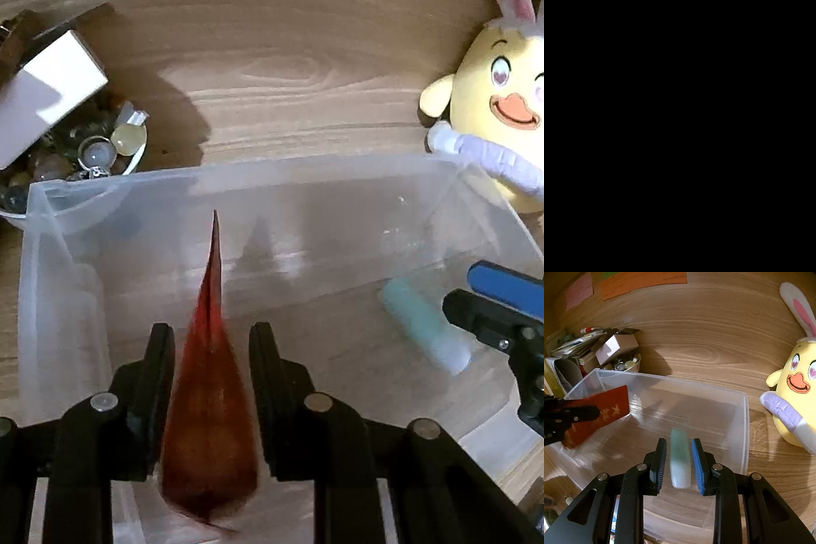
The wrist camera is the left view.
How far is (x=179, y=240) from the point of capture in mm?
178

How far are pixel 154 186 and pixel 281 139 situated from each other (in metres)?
0.18

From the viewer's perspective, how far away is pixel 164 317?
18.5cm

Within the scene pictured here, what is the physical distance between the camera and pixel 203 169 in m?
0.15

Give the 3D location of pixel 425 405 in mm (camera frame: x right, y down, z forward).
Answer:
(93, 79, 188)

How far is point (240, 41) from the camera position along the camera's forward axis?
213 millimetres

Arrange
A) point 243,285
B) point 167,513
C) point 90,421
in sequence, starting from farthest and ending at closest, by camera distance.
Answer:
point 243,285, point 167,513, point 90,421

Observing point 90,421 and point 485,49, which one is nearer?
point 90,421

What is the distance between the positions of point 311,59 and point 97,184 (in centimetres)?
20.4

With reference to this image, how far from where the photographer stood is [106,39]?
0.565 feet

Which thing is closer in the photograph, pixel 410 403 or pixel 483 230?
pixel 410 403

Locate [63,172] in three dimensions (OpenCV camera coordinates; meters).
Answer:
(-0.103, -0.049, 0.152)

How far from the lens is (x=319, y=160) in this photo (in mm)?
164

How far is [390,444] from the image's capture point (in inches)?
2.98

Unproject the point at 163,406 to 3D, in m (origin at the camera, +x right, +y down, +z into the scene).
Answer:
(-0.026, 0.035, 0.083)

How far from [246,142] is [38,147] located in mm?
177

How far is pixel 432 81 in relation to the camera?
1.015ft

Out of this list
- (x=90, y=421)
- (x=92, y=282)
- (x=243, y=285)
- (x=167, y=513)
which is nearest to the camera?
(x=90, y=421)

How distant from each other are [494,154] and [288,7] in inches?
7.51

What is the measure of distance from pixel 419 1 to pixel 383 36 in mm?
51

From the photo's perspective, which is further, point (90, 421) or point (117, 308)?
point (117, 308)

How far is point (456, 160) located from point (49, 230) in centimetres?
23.4

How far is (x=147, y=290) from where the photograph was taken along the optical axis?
191 millimetres
